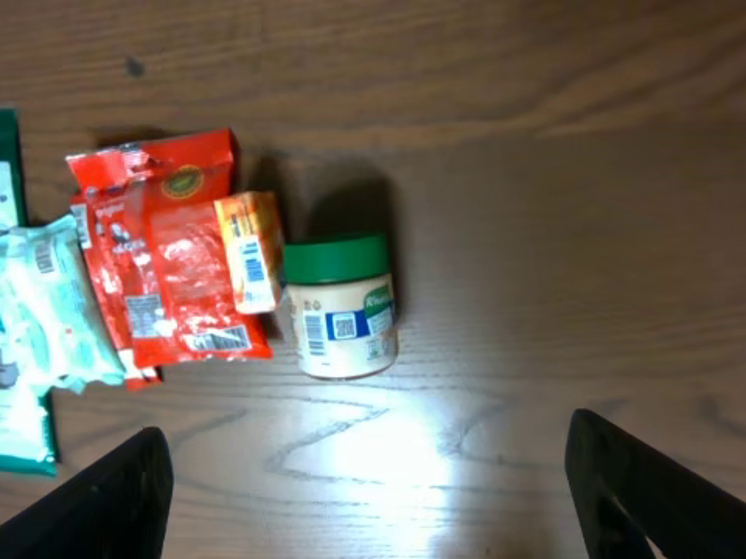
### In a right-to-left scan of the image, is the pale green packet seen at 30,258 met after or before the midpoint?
After.

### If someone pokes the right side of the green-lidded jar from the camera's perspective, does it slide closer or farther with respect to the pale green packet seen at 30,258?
Closer.

